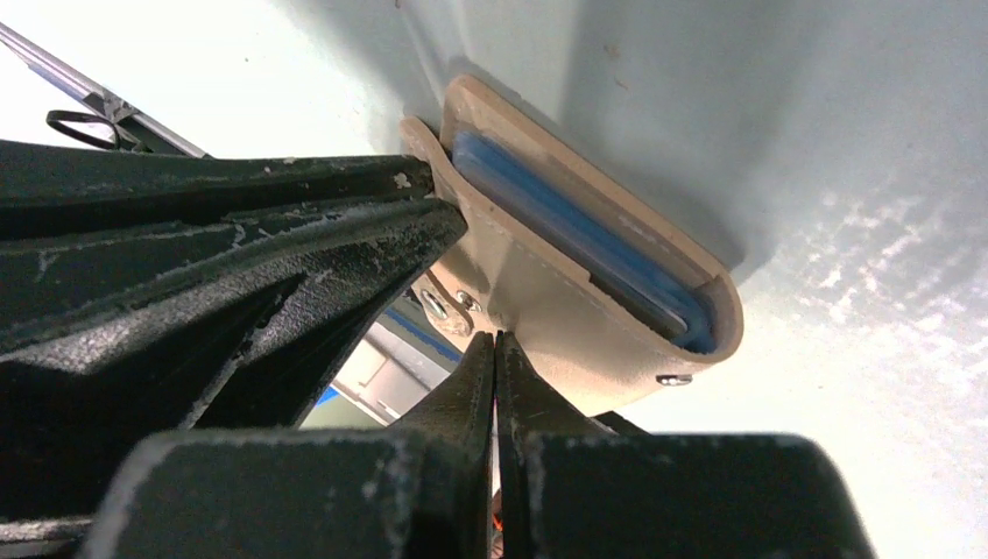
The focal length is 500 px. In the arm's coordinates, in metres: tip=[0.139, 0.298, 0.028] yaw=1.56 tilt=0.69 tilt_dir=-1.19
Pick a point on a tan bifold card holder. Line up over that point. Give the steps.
Tan bifold card holder: at (506, 284)
Spot straight below the gripper: (530, 297)
Offset right in the picture ~ 0.002 m
Offset up in the picture ~ 0.038 m
Picture right, in the arm's axes = (cos(yaw), sin(yaw)) = (cos(1.56), sin(1.56)) = (0.011, 1.000)
Picture up, in the arm's axes = (-sin(yaw), cos(yaw)) = (-1.000, 0.011)
Move = offset right * picture right + offset up * picture up = 0.002 * (0.011, 1.000) + 0.038 * (-1.000, 0.011) = (-0.038, 0.002) m
New position = tip + move = (0.139, 0.298) + (-0.038, 0.002) = (0.101, 0.300) m
Distance to move = sqrt((-0.038)**2 + 0.002**2) = 0.038 m
Lined up already (within 0.02 m)? 0.038 >= 0.02, so no
